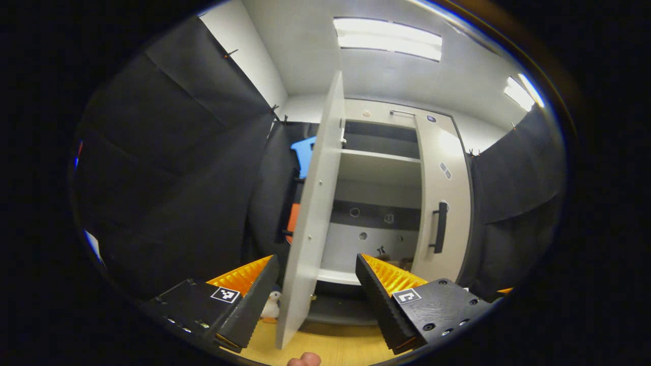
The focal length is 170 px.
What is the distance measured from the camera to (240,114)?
67.6 centimetres

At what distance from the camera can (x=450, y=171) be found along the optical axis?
0.393 meters

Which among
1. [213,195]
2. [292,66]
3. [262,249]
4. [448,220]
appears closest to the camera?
[448,220]

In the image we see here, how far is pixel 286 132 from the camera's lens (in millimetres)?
1069

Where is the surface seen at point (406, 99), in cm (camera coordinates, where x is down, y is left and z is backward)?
(-120.7, -102.1, -155.1)

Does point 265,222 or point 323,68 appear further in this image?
point 323,68

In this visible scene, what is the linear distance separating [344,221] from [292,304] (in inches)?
21.28

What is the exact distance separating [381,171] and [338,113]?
1.043 ft

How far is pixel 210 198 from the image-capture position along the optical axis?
560 millimetres

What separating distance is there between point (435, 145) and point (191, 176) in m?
0.864

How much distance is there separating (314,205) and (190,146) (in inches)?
21.79

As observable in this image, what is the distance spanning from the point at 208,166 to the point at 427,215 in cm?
78.2

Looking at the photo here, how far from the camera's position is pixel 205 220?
52.6 cm

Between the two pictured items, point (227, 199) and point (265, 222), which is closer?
point (227, 199)

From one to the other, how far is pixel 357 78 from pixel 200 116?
169.0 cm

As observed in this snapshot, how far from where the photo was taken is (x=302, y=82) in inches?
62.84

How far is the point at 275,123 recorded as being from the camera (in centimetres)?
106.8

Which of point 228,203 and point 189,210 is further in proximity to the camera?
point 228,203

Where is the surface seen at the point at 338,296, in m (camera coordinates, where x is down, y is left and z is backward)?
(0.566, -0.068, -0.571)

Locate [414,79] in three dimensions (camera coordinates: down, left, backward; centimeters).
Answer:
(-132.0, -99.2, -119.1)

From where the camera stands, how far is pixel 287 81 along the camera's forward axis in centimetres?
158.3

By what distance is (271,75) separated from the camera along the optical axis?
1317 millimetres

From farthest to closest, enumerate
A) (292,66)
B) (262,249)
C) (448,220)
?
(292,66) > (262,249) > (448,220)
